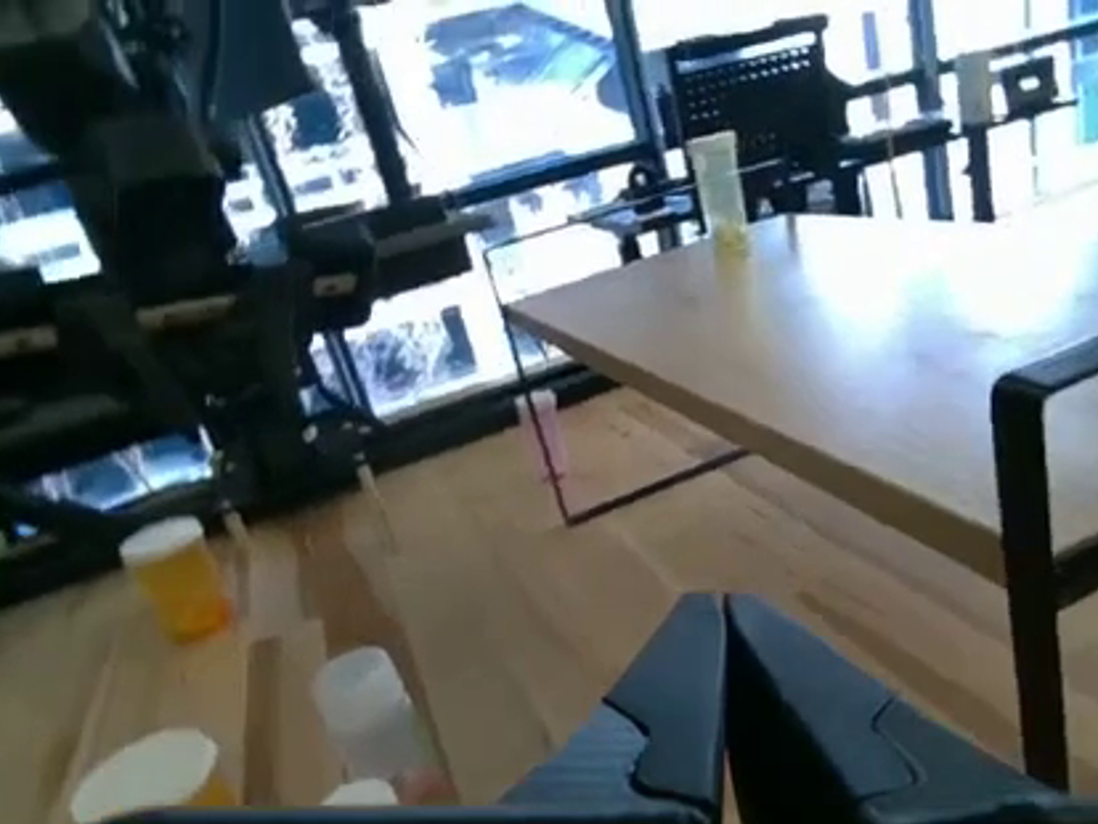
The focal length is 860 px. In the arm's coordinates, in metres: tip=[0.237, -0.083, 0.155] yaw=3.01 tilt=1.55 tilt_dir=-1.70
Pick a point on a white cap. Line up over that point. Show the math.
White cap: at (149, 777)
Spot straight below the gripper: below the picture
Offset right in the picture: about -0.213 m
Offset up in the picture: about 0.141 m
Picture right, in the arm's axes = (cos(yaw), sin(yaw)) = (cos(3.01), sin(3.01)) = (-0.991, 0.131)
Picture up, in the arm's axes = (-sin(yaw), cos(yaw)) = (-0.131, -0.991)
Move = offset right * picture right + offset up * picture up = -0.213 * (-0.991, 0.131) + 0.141 * (-0.131, -0.991) = (0.193, -0.168) m
Goal = tip + move = (0.237, -0.083) + (0.193, -0.168) = (0.430, -0.251) m
Length of the move = sqrt(0.193^2 + (-0.168)^2) = 0.256 m
Lined up before moving (within 0.02 m)? 0.256 >= 0.02, so no
